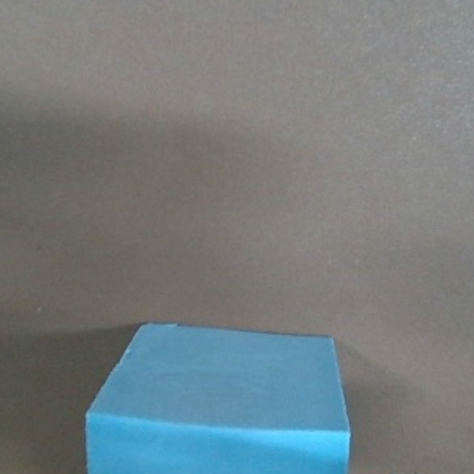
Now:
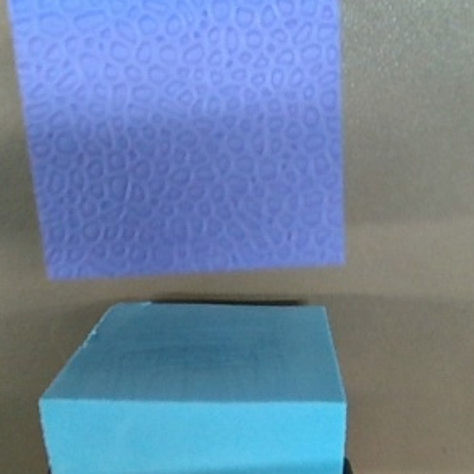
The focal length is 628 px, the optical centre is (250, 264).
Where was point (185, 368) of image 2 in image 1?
moved
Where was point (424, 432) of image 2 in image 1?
out of view
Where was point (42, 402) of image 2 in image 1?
moved
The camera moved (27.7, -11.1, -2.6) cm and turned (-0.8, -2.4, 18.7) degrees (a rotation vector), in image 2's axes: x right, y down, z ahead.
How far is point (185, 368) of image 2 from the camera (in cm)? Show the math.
Match in image 1: it moved, so can't triangulate
Depth: about 14.2 cm
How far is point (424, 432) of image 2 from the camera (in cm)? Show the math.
Match in image 1: out of view, so can't triangulate
Depth: about 19.8 cm
